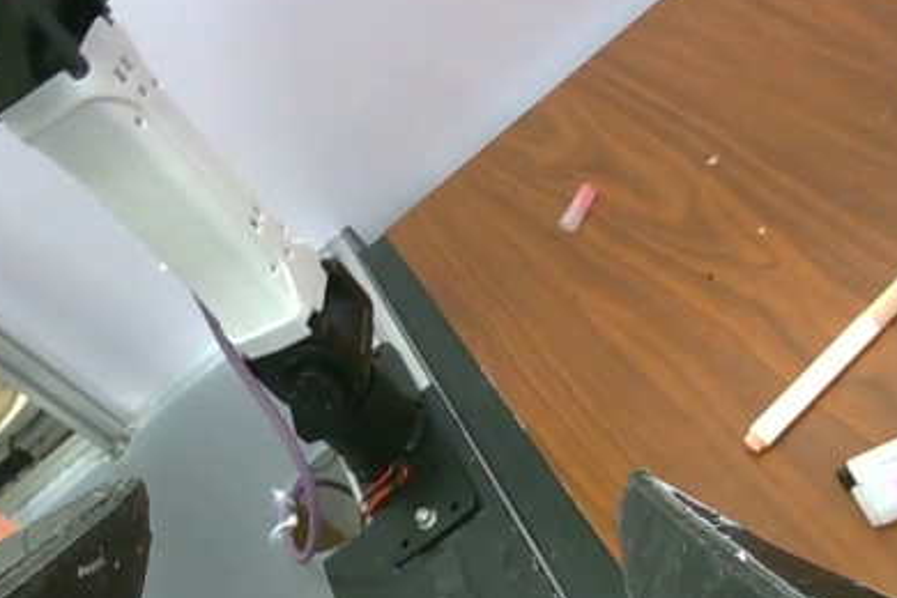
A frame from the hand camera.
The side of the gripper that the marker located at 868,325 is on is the right.
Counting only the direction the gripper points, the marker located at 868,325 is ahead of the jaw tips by 24.4 cm.
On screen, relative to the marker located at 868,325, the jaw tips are lower.
